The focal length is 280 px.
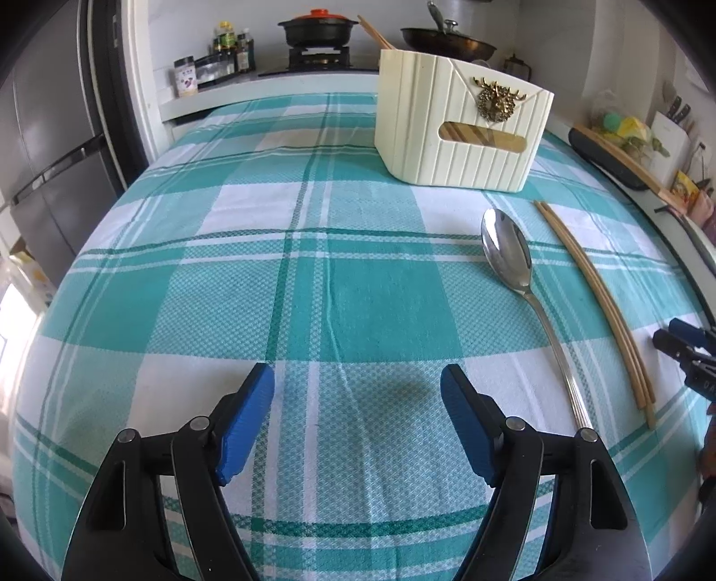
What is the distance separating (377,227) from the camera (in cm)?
19.0

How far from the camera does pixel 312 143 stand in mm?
296

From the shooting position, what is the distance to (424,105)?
0.17 metres

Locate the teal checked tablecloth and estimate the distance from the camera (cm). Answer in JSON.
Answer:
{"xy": [313, 291], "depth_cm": 15.3}

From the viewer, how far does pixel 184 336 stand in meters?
0.13

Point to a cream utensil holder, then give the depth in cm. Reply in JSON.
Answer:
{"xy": [461, 120], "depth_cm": 18.3}

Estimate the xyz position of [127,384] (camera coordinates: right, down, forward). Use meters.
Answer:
(-0.125, 0.048, 0.107)

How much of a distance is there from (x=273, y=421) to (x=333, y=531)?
54mm

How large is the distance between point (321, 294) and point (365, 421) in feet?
0.24

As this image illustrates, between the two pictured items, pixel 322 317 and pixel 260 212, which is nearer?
pixel 322 317

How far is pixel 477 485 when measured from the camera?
0.293ft

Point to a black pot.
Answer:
(317, 27)

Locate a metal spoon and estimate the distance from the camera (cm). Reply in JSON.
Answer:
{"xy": [519, 277], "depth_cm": 15.7}

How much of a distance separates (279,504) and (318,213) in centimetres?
18.4

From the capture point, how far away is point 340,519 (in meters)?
0.08

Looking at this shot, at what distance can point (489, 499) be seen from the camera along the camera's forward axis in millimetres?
85

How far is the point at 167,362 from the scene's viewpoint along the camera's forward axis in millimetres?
119

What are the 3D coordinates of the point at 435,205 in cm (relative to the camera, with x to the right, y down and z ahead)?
(6.6, -7.5, 21.4)

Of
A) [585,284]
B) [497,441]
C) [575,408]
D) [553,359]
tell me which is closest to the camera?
[497,441]

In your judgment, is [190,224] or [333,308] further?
[190,224]

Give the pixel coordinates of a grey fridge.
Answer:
(45, 133)
